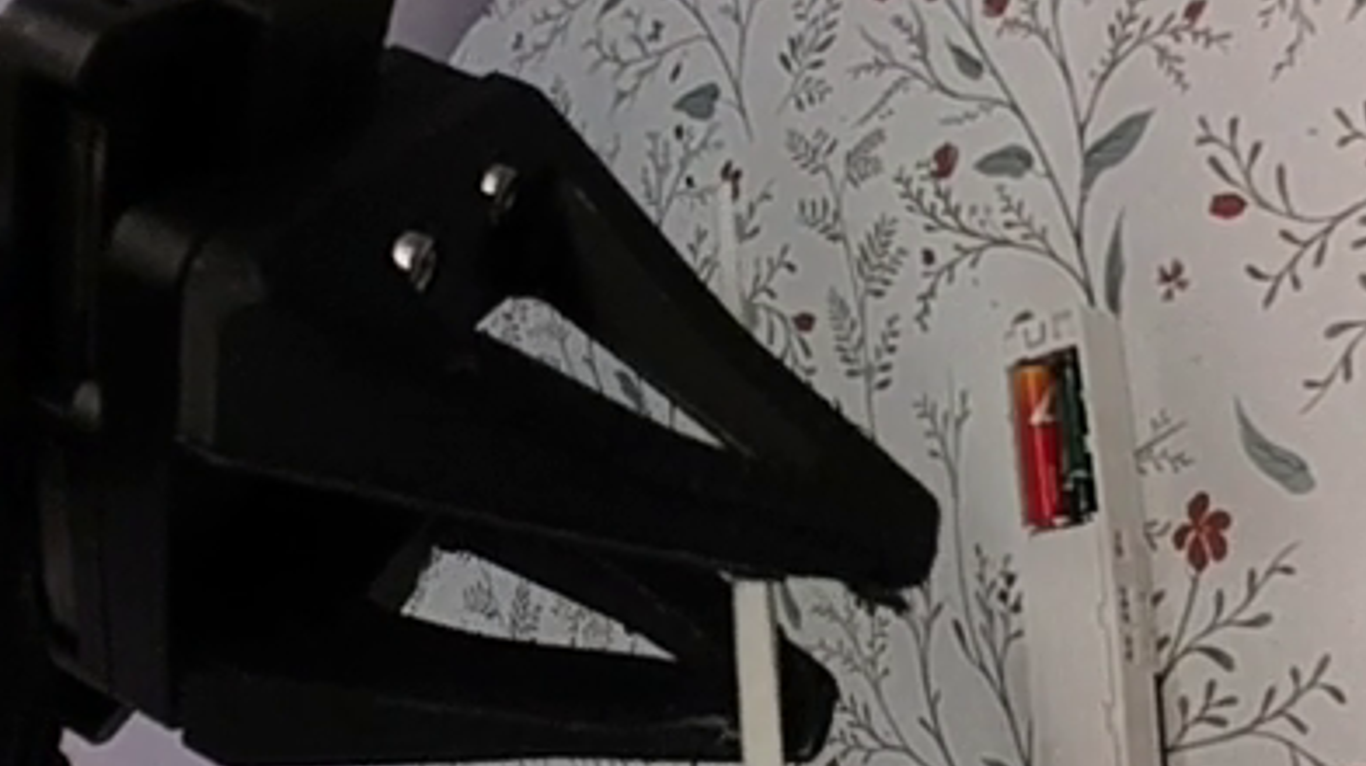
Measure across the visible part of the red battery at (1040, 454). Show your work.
Actual span ≈ 4.5 cm
Edge pixels: (1034, 362), (1046, 526)
Span in the image = sqrt((1046 - 1034)^2 + (526 - 362)^2) = 164 px
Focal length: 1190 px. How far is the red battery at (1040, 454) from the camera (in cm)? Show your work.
Depth = focal length * actual span / span in the image = 1190 * 4.5 / 164 = 32.7 cm
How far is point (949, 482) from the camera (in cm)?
36.4
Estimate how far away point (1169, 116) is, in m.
0.32
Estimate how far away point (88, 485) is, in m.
0.11
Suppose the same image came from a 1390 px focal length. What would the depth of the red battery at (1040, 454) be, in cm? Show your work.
Depth = focal length * actual span / span in the image = 1390 * 4.5 / 164 = 38.1 cm
